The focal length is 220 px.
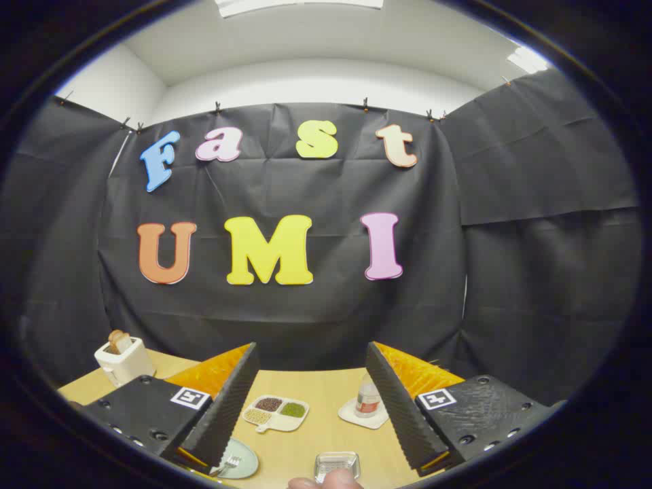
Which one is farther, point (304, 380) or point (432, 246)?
point (432, 246)

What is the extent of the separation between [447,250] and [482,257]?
176 mm

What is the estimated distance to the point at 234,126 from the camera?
79.3 cm

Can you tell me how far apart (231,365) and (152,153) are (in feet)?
3.752

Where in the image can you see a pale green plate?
[244, 462]

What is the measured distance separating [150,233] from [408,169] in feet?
3.874

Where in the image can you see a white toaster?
(123,358)

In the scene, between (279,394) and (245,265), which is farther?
(245,265)

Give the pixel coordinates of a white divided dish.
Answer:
(276, 412)

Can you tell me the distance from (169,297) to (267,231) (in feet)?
1.715

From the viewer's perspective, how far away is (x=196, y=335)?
69.8 centimetres

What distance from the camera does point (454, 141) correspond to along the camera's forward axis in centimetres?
88.2

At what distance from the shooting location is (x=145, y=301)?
0.664 meters

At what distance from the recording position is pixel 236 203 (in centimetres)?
76.8

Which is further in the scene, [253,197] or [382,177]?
[382,177]

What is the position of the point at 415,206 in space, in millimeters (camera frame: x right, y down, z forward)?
(384, -185, 867)

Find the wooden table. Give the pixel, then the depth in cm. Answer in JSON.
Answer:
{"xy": [322, 397], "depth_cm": 49.1}

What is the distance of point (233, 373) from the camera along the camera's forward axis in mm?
89

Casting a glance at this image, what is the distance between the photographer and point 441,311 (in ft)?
2.756

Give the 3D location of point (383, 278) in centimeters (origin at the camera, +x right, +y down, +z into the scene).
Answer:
(22.5, 15.0, 83.0)

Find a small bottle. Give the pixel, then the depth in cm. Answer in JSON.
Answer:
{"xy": [367, 397], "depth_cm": 36.6}

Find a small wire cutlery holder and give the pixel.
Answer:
(337, 464)

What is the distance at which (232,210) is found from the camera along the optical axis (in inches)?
30.03
